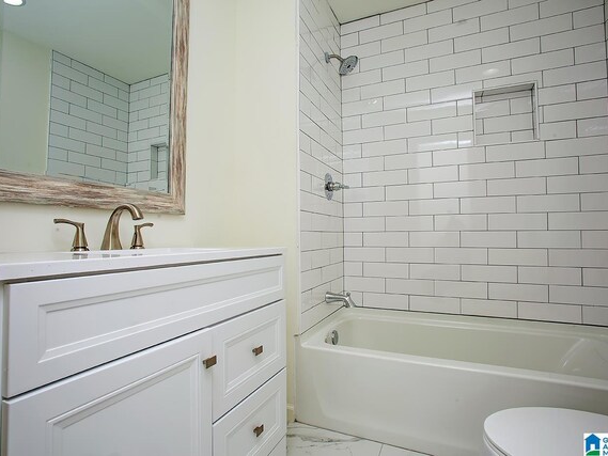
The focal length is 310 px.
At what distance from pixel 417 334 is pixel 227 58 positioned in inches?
80.2

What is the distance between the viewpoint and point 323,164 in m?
1.99

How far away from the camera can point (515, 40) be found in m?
1.94

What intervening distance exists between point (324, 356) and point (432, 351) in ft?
2.58

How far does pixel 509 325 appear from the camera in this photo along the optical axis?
1.87 meters

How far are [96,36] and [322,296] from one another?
1.61 m

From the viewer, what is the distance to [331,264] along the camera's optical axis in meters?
2.09

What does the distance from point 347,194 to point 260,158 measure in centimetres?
79

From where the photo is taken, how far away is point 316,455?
1.41 meters

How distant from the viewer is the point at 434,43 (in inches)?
83.3

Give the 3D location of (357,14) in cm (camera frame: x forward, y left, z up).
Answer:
(227, -38, 154)

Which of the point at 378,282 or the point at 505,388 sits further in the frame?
the point at 378,282

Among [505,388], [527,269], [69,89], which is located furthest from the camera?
[527,269]

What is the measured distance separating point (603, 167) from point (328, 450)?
6.82 feet

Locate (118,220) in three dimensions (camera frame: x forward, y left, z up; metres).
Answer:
(1.09, 0.65, 0.03)

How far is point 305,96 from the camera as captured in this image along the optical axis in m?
1.77

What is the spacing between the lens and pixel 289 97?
171 cm

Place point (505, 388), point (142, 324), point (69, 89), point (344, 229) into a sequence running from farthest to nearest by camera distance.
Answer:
point (344, 229)
point (505, 388)
point (69, 89)
point (142, 324)

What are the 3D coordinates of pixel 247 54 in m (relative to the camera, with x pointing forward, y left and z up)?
(1.85, 0.34, 1.02)

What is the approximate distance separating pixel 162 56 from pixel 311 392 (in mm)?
1760

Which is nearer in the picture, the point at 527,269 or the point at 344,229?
the point at 527,269

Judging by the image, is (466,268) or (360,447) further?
(466,268)

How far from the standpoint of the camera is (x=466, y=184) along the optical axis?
2.01 m
